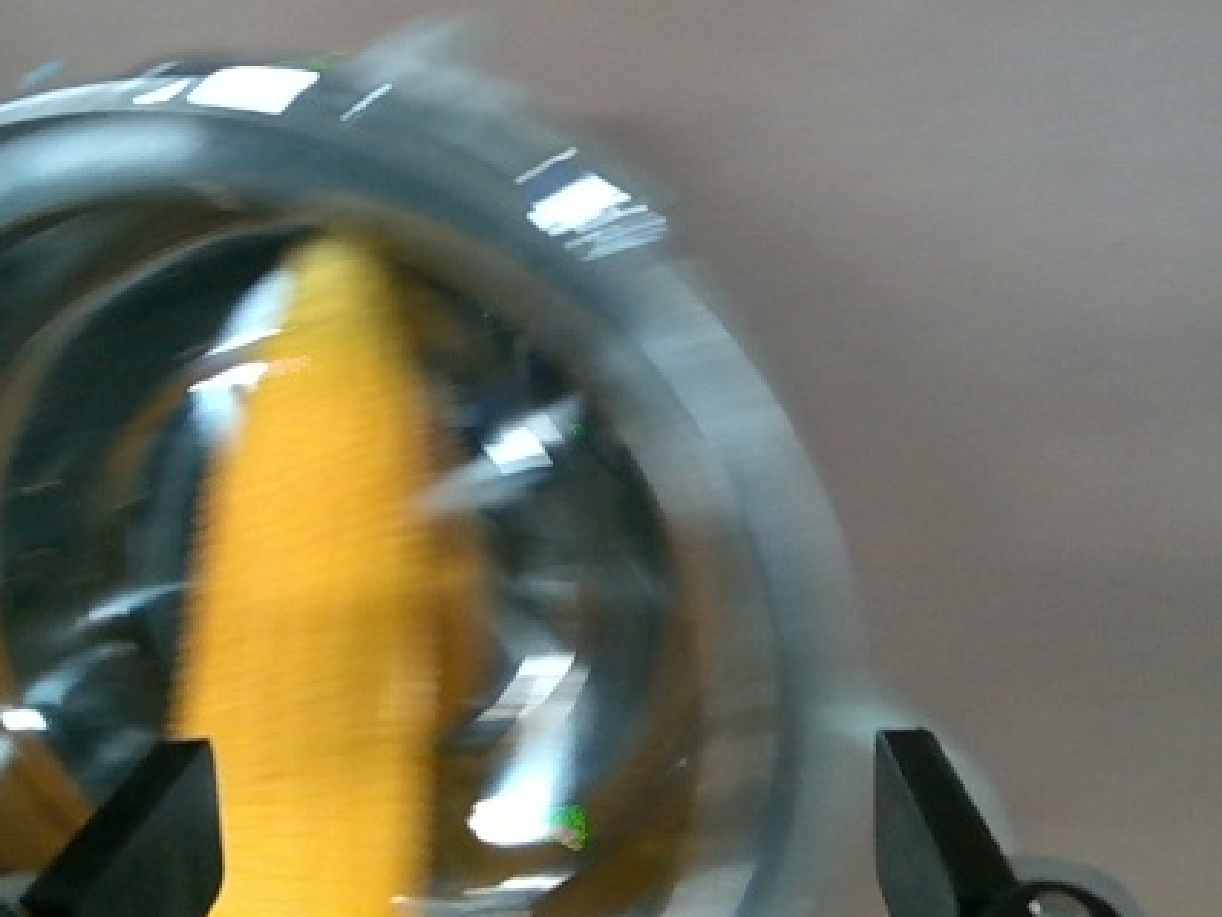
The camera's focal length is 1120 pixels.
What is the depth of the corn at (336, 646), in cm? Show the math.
Physical size ≈ 5.3 cm
Edges: (189, 626), (443, 662)
Size in the image = sqrt((443 - 189)^2 + (662 - 626)^2) = 257 px
Depth = focal length * physical size / size in the image = 1120 * 5.3 / 257 = 23.1 cm
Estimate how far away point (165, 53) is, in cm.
32.3
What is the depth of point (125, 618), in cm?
28.9
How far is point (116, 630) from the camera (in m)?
0.29
